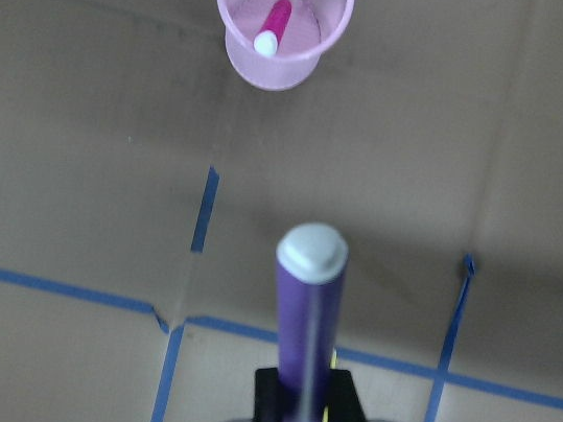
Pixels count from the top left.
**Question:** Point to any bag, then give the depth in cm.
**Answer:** No bag in this image.

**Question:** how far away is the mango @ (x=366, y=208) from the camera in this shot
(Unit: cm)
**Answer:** Not in this picture.

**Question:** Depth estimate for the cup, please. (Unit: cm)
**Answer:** Roughly 35.9 cm.

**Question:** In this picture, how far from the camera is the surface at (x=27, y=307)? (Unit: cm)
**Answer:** Roughly 39.7 cm.

